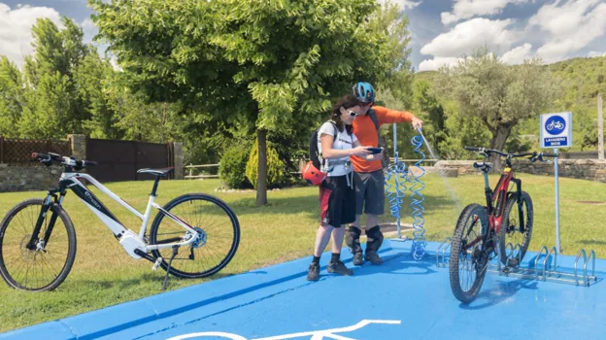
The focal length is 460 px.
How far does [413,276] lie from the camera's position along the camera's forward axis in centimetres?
488

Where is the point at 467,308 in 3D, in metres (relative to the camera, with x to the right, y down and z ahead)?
(1.40, 1.17, 3.88)

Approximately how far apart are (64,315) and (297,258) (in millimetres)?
2765

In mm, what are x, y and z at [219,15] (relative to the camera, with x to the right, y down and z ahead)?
(-1750, -3264, 9641)

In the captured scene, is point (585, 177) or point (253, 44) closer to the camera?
point (253, 44)

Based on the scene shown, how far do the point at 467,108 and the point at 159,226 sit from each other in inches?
1051

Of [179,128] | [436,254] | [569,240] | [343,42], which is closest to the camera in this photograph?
[436,254]

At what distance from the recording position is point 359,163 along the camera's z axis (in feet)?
17.5

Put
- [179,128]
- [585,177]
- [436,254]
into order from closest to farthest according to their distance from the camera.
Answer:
[436,254], [179,128], [585,177]

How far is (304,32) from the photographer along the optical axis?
8.95m

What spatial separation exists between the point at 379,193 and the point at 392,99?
30538 mm

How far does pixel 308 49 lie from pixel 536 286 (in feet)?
21.9

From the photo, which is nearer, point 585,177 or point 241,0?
point 241,0

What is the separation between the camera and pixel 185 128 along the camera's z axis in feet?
40.8

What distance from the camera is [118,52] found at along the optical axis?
33.6ft

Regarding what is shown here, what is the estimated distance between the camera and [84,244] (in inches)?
282

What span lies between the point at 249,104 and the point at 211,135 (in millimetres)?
2269

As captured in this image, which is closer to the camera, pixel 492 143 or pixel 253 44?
pixel 253 44

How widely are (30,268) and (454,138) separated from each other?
39.7 m

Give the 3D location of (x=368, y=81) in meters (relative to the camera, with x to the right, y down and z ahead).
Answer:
(1.55, -2.11, 10.84)

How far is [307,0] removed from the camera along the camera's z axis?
905 centimetres

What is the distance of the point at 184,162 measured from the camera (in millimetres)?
33750

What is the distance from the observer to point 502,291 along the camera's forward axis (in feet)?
14.1
